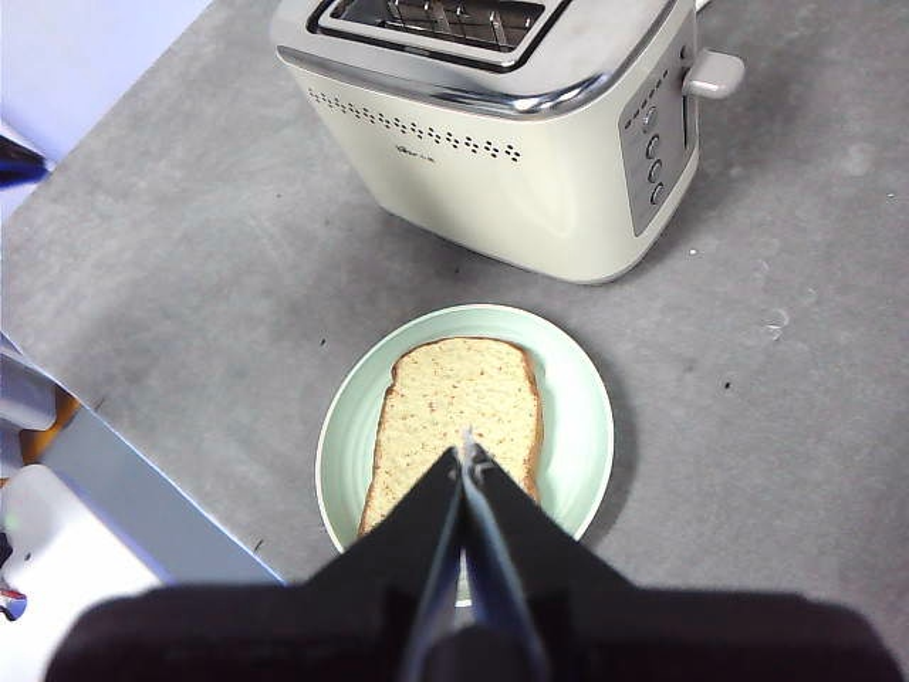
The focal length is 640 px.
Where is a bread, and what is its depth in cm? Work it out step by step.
Location: (456, 384)
Edges: (375, 442), (541, 408)
Size in pixels = sqrt((541 - 375)^2 + (442 - 408)^2) = 169 px
True size: about 11.3 cm
Depth = focal length * true size / size in pixels = 640 * 11.3 / 169 = 42.8 cm
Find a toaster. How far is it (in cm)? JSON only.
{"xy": [526, 128], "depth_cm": 32.8}
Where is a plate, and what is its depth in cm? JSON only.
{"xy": [575, 453], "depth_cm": 39.9}
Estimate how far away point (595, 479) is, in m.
0.380
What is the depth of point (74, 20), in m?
1.200
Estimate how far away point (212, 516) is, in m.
0.477
